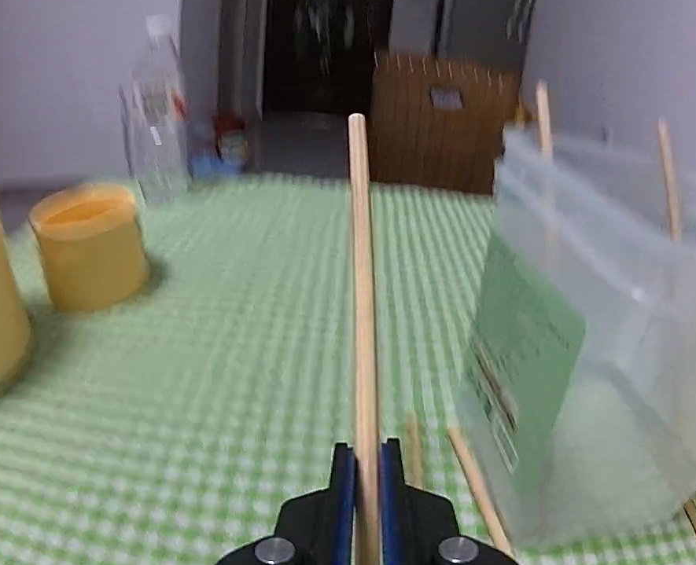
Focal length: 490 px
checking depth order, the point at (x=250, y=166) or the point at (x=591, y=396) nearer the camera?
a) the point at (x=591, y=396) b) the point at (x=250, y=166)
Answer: a)
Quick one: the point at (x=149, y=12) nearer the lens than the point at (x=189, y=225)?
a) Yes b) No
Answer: b)
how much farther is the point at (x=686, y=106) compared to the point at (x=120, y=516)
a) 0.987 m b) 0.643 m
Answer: a)
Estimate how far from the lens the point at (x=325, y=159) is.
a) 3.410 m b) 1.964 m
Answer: a)
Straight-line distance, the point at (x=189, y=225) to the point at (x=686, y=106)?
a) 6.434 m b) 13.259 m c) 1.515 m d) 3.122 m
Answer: c)
